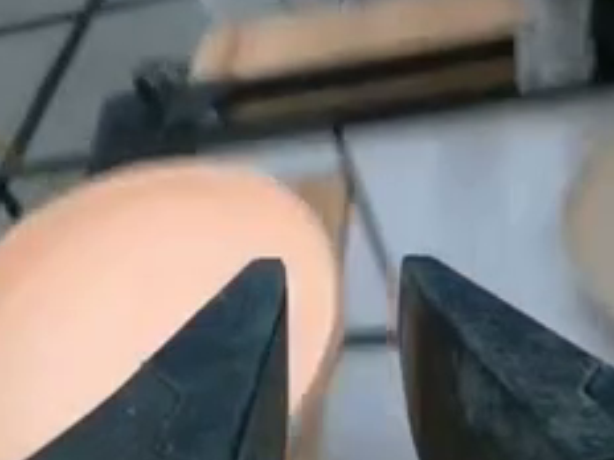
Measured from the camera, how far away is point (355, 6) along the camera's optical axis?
0.78m

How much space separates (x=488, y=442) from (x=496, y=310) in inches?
0.64

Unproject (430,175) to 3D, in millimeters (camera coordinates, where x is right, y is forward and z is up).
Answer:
(88, 627, 40)

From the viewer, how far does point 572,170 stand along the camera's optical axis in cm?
59.0

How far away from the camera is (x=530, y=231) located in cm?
56.6

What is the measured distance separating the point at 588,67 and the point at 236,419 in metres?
0.62

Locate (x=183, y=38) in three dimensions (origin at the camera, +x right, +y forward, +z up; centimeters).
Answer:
(-35.7, 241.3, 55.1)

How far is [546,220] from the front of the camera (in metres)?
0.57

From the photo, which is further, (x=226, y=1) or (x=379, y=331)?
(x=226, y=1)

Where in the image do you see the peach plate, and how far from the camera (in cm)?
(104, 323), 38.7 cm

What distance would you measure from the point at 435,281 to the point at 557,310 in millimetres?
446

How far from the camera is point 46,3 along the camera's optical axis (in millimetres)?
2770

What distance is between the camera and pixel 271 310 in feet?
0.29

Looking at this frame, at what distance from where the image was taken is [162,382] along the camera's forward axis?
0.238ft

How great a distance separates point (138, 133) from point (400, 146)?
24.4cm

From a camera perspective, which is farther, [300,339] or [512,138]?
[512,138]

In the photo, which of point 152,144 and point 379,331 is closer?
point 379,331

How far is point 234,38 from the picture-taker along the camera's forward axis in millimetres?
812
